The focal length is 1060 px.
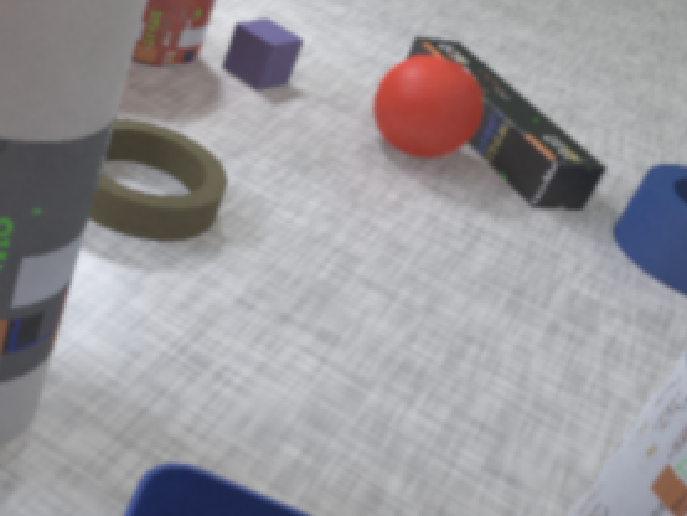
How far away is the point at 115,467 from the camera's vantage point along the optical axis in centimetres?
45.7

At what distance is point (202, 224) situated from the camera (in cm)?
63.3

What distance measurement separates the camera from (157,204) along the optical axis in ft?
1.979

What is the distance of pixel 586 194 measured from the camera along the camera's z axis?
33.16 inches

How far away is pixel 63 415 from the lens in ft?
1.544

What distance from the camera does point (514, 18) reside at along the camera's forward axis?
4.009 ft
